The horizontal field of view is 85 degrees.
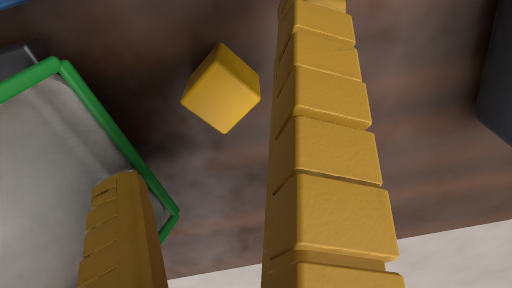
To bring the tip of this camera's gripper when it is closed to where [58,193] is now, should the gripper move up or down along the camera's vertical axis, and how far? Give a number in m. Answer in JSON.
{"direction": "down", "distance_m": 0.023}

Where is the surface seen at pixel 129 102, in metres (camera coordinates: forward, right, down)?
(0.163, -0.073, -0.024)

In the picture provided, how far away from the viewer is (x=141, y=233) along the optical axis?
0.344 ft

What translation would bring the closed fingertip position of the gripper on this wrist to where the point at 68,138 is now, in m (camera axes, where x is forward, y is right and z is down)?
(0.005, -0.096, -0.005)

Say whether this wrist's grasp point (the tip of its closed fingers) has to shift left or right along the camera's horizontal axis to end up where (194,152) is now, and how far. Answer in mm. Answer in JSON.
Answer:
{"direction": "left", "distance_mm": 39}

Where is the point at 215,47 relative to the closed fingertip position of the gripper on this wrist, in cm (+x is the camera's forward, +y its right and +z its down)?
(0.0, -1.9, -5.0)

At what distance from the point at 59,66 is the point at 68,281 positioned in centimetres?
11.0

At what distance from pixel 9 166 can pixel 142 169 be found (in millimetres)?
55

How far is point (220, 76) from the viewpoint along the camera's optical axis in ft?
0.41

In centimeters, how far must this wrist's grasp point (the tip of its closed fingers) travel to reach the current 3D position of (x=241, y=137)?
4.0

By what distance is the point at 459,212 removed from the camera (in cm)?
22.9

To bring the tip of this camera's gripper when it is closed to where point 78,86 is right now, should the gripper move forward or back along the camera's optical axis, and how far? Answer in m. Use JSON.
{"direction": "back", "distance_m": 0.022}

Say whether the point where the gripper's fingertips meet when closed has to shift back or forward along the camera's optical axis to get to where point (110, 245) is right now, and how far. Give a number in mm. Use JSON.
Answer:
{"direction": "back", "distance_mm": 39}

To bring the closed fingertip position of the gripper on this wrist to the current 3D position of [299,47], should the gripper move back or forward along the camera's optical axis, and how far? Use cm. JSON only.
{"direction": "back", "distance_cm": 7.7}

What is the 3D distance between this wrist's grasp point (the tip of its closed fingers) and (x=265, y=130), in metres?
0.04

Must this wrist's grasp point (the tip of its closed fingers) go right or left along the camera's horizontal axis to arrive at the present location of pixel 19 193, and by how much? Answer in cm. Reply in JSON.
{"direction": "left", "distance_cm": 10.7}

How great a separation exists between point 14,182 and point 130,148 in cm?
5.1

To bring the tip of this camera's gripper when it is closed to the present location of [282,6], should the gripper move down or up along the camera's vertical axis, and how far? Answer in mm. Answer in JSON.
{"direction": "up", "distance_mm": 46}

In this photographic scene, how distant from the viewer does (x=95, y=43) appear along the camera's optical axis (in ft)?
0.47

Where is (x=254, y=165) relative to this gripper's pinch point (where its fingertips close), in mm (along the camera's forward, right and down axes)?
(53, 0, 13)
